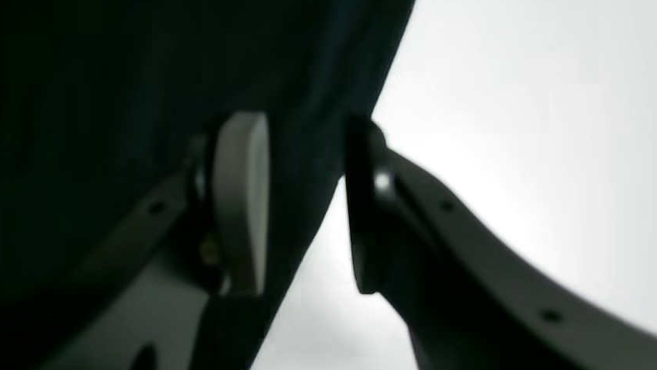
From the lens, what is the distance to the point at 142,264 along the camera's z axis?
6.7cm

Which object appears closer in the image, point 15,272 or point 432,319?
point 432,319

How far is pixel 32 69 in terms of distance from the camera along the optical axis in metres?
0.225

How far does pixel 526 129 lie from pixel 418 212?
0.178 meters

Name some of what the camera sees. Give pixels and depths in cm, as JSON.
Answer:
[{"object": "shirt", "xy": [38, 39], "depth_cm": 22.6}]

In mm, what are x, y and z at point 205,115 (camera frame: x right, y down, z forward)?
(-67, -38, 226)

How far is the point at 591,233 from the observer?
0.736ft

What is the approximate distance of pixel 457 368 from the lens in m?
0.073

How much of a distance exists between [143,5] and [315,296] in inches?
7.36

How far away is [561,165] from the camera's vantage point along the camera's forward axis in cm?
22.9

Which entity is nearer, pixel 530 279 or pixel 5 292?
pixel 530 279

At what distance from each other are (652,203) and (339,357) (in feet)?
0.579

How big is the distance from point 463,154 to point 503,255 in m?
0.170

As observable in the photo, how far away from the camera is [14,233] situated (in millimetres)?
215

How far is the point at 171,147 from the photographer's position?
22.3 cm

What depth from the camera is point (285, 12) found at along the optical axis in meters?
0.234

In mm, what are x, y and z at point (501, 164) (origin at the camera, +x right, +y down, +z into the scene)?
(90, -11, 229)
